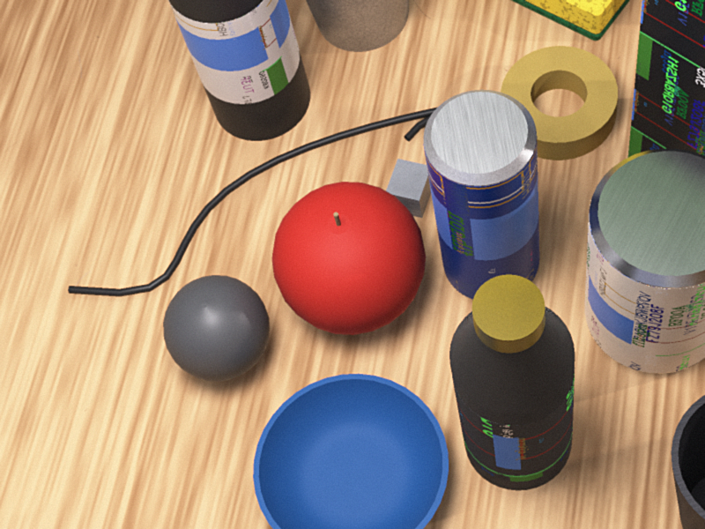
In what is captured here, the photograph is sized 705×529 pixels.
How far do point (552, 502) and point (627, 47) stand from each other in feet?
0.93

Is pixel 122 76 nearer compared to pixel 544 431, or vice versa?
pixel 544 431

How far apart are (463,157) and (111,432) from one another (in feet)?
0.83

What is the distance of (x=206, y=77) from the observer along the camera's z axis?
2.465 feet

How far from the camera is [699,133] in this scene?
26.19 inches

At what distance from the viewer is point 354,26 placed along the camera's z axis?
2.588 ft

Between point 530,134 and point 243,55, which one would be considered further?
point 243,55

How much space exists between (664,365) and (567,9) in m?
0.23

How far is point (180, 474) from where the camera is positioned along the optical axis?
2.322 ft

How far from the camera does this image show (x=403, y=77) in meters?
0.81

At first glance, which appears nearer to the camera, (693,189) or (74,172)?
(693,189)

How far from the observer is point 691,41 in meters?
0.61

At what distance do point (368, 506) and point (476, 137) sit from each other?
0.20 m

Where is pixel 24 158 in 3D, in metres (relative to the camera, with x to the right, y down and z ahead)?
(-0.200, -0.065, 0.815)

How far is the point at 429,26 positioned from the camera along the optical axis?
0.82 meters

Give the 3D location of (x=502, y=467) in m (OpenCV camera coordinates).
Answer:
(0.073, 0.099, 0.651)

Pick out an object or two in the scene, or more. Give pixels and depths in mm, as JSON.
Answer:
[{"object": "can", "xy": [484, 188], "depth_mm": 616}]

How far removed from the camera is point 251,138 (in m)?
0.80
